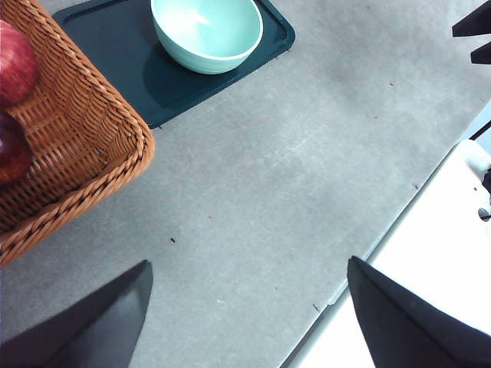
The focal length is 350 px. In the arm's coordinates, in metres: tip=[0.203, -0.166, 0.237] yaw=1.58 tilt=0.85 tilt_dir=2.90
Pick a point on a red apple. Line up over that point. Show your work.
Red apple: at (18, 59)
Where the gripper would land: (188, 321)
Error right in the image ≈ -0.157 m
Error up in the image ≈ 0.184 m
Image right, in the arm's axes = (cos(yaw), sin(yaw)) = (cos(1.58), sin(1.58)) = (-0.009, 1.000)
Image up, in the arm's axes = (-sin(yaw), cos(yaw)) = (-1.000, -0.009)
Move = error right × image right + error up × image up = -0.157 × (-0.009, 1.000) + 0.184 × (-1.000, -0.009) = (-0.183, -0.159) m
Target = tip + move = (0.203, -0.166) + (-0.183, -0.159) = (0.020, -0.325) m
Length of the move = √((-0.183)² + (-0.159)²) = 0.242 m
Lined up already (within 0.02 m)? 0.242 ≥ 0.02, so no
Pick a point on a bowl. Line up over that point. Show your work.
Bowl: at (209, 36)
Where the gripper would land: (188, 321)
Error right in the image ≈ -0.001 m
Error up in the image ≈ 0.329 m
Image right, in the arm's axes = (cos(yaw), sin(yaw)) = (cos(1.58), sin(1.58)) = (-0.009, 1.000)
Image up, in the arm's axes = (-sin(yaw), cos(yaw)) = (-1.000, -0.009)
Move = error right × image right + error up × image up = -0.001 × (-0.009, 1.000) + 0.329 × (-1.000, -0.009) = (-0.329, -0.004) m
Target = tip + move = (0.203, -0.166) + (-0.329, -0.004) = (-0.126, -0.170) m
Length of the move = √((-0.329)² + (-0.004)²) = 0.329 m
Lined up already (within 0.02 m)? 0.329 ≥ 0.02, so no
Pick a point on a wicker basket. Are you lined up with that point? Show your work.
Wicker basket: at (90, 143)
Where the gripper would land: (188, 321)
Error right in the image ≈ -0.106 m
Error up in the image ≈ 0.154 m
Image right, in the arm's axes = (cos(yaw), sin(yaw)) = (cos(1.58), sin(1.58)) = (-0.009, 1.000)
Image up, in the arm's axes = (-sin(yaw), cos(yaw)) = (-1.000, -0.009)
Move = error right × image right + error up × image up = -0.106 × (-0.009, 1.000) + 0.154 × (-1.000, -0.009) = (-0.153, -0.107) m
Target = tip + move = (0.203, -0.166) + (-0.153, -0.107) = (0.050, -0.273) m
Length of the move = √((-0.153)² + (-0.107)²) = 0.187 m
Lined up (within 0.02 m)? 0.187 ≥ 0.02, so no
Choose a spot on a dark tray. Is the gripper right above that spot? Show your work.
Dark tray: at (113, 31)
Where the gripper would land: (188, 321)
Error right in the image ≈ -0.107 m
Error up in the image ≈ 0.299 m
Image right, in the arm's axes = (cos(yaw), sin(yaw)) = (cos(1.58), sin(1.58)) = (-0.009, 1.000)
Image up, in the arm's axes = (-sin(yaw), cos(yaw)) = (-1.000, -0.009)
Move = error right × image right + error up × image up = -0.107 × (-0.009, 1.000) + 0.299 × (-1.000, -0.009) = (-0.298, -0.110) m
Target = tip + move = (0.203, -0.166) + (-0.298, -0.110) = (-0.095, -0.276) m
Length of the move = √((-0.298)² + (-0.110)²) = 0.318 m
Lined up (within 0.02 m)? 0.318 ≥ 0.02, so no
